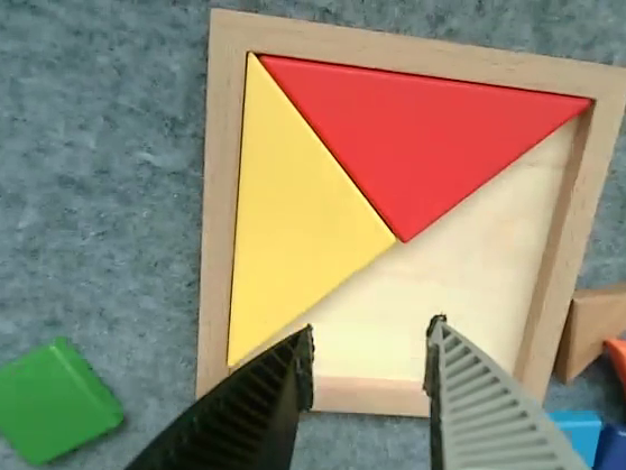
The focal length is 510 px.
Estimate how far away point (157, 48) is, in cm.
14.7
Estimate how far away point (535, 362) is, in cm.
17.7
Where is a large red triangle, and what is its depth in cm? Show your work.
Position in the image: (429, 128)
Edge pixels: (402, 239), (424, 76)
Apparent size = √((424 − 402)² + (239 − 76)²) = 164 px
Real size ≈ 4.8 cm
Distance from the camera = focal length × real size ÷ apparent size = 510 × 4.8 ÷ 164 = 14.9 cm
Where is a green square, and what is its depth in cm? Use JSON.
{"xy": [47, 398], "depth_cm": 16.8}
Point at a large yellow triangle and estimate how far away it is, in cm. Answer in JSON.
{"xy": [288, 224], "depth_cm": 15.6}
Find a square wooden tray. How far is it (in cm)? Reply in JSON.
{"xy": [222, 201], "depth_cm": 15.3}
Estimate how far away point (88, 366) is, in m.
0.173
